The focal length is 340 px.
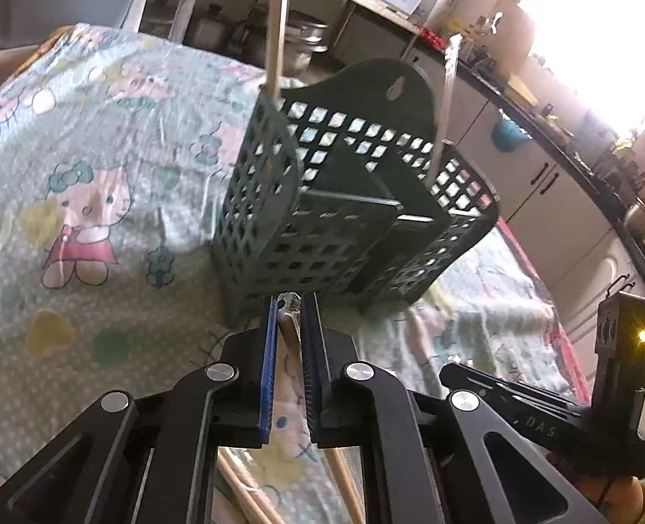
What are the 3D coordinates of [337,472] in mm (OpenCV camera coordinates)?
(12, 123, 170)

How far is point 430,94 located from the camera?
0.207 metres

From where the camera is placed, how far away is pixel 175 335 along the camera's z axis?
0.174 meters

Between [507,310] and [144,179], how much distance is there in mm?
392

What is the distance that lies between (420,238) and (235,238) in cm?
11.3

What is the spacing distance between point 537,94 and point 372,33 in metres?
1.018

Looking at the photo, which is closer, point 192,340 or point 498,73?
point 192,340

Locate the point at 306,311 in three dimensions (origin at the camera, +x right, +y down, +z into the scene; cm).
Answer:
(-0.5, 1.6, 11.1)

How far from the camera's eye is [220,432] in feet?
0.221

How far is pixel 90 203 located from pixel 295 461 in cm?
21.3

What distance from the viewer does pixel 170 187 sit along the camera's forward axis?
0.791 feet

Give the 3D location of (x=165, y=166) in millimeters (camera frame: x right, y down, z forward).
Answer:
(-130, -79, 253)

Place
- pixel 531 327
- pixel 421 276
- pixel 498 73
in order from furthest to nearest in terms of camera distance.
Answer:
1. pixel 498 73
2. pixel 531 327
3. pixel 421 276

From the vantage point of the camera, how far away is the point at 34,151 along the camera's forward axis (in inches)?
7.41

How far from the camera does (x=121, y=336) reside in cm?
15.6

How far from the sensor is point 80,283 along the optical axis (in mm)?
158

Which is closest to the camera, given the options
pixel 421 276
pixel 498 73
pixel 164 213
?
pixel 164 213

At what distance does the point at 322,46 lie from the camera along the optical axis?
2.773 ft

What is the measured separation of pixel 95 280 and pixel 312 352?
148 millimetres

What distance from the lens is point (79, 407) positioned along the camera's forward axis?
0.122 meters

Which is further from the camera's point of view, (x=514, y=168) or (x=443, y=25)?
(x=443, y=25)

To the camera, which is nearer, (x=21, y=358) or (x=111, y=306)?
(x=21, y=358)

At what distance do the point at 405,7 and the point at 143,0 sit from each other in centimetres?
111.5
